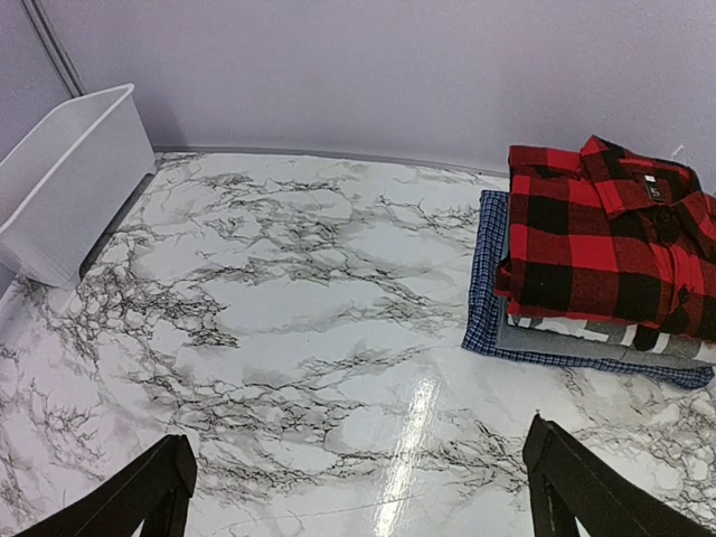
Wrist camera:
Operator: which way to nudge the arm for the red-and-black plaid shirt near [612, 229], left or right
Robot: right
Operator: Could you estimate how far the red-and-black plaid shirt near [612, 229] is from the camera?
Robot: roughly 272mm
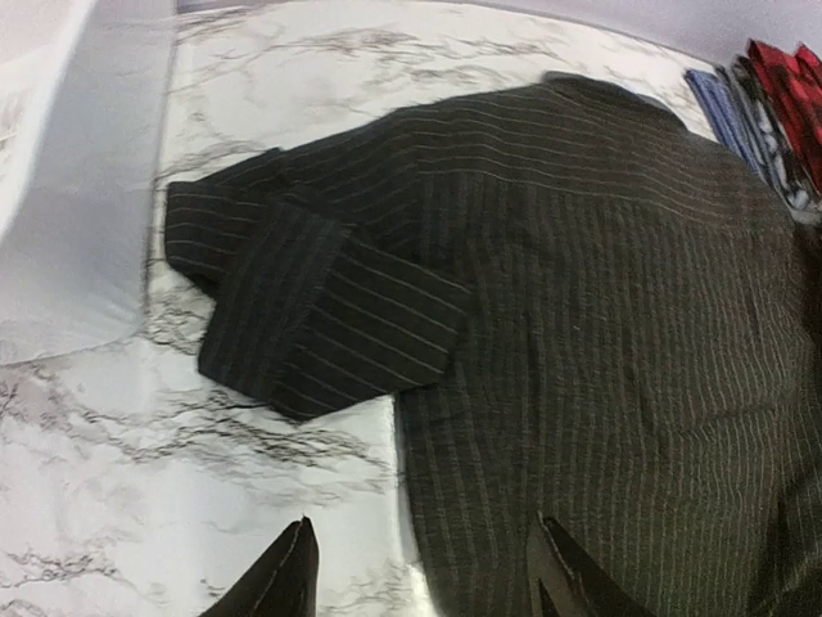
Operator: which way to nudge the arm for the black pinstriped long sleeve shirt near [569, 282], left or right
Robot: right
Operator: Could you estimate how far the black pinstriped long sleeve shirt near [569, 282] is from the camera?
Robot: roughly 283mm
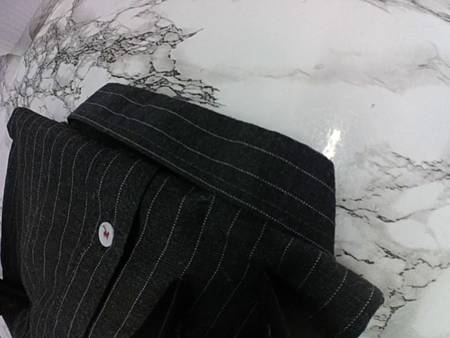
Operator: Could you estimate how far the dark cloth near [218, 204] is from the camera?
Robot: roughly 95mm
